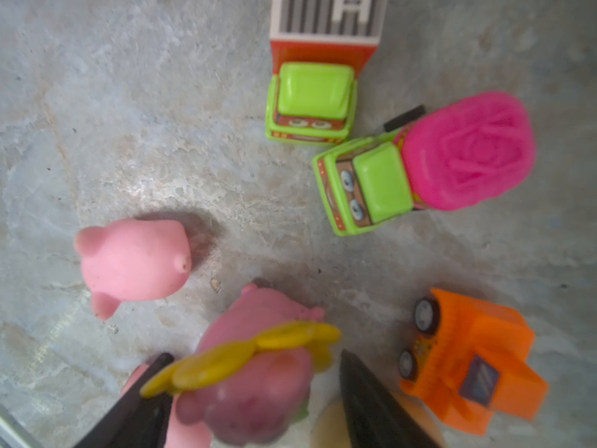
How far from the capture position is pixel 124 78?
0.093m

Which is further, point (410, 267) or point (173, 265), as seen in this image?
point (410, 267)

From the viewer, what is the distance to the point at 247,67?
0.094 meters

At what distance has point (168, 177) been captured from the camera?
0.101 m

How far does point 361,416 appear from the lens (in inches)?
3.26

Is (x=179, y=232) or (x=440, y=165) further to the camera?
(x=179, y=232)

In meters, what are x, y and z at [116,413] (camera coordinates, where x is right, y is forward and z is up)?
(-0.048, 0.059, -0.047)

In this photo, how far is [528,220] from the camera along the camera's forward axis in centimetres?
10.8

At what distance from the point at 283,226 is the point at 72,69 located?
108 millimetres

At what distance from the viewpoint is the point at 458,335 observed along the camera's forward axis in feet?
0.313

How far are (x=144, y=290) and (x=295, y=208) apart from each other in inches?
2.57

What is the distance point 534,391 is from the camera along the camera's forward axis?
82mm

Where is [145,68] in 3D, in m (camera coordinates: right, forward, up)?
(-0.062, 0.093, 0.059)

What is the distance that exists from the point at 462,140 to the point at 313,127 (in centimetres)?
3.8

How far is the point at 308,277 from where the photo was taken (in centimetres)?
11.1

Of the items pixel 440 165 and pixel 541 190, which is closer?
pixel 440 165

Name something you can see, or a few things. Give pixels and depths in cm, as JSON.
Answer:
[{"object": "pink bear", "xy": [251, 387], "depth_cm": 6.0}]
